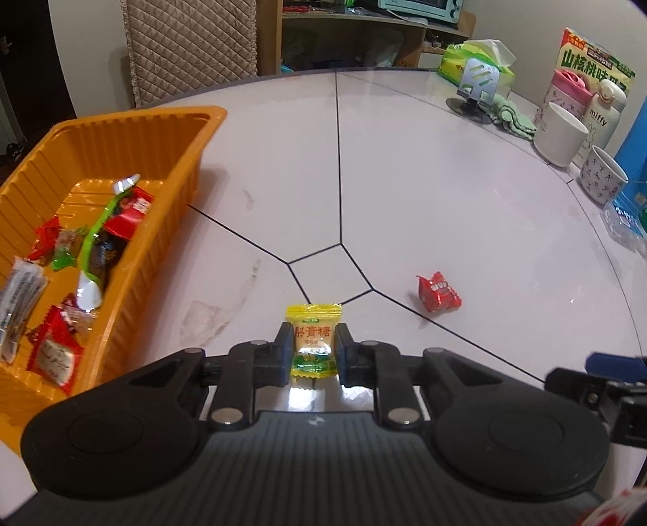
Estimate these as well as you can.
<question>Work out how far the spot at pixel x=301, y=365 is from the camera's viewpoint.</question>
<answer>About 14.6 cm.</answer>
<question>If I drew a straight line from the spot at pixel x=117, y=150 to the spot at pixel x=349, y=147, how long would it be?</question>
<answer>Approximately 24.4 cm.</answer>
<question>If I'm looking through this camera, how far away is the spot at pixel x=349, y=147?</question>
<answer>31.2 cm.</answer>
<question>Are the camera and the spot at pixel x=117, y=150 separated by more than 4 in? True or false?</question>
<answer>true</answer>
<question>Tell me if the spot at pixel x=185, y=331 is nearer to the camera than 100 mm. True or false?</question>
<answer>false</answer>
